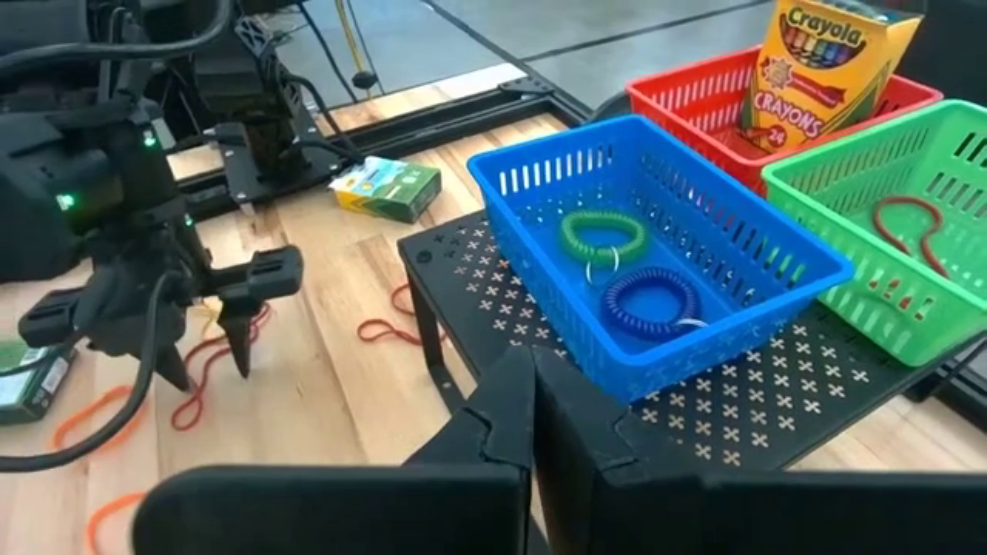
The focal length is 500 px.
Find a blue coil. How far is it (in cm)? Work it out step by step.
Location: (653, 276)
Edges: (602, 304), (699, 304)
Apparent size = 699 − 602 = 97 px
Physical size ≈ 5.0 cm
Depth = focal length × physical size ÷ apparent size = 500 × 5.0 ÷ 97 = 25.8 cm
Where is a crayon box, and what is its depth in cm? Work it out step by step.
Location: (838, 40)
Edges: (762, 49), (882, 89)
Apparent size = √((882 − 762)² + (89 − 49)²) = 126 px
Physical size ≈ 7.6 cm
Depth = focal length × physical size ÷ apparent size = 500 × 7.6 ÷ 126 = 30.2 cm
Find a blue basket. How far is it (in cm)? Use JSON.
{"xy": [608, 167], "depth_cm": 30.3}
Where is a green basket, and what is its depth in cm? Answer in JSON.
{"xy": [916, 156], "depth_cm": 29.7}
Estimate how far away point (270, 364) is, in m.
0.419
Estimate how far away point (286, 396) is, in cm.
39.6
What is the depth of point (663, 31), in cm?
320.5
